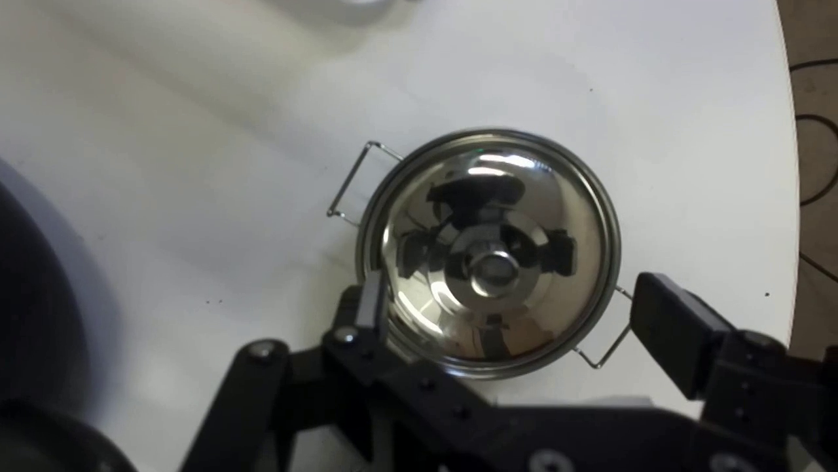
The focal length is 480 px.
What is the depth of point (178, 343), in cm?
23.1
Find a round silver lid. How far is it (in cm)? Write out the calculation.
Position in the image: (490, 236)
Opposite edges: (435, 140), (547, 362)
Apparent span = √((547 − 435)² + (362 − 140)²) = 249 px
Real span ≈ 9.7 cm
Depth = focal length × real span ÷ apparent span = 480 × 9.7 ÷ 249 = 18.7 cm
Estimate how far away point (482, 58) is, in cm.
20.2
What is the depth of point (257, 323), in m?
0.23
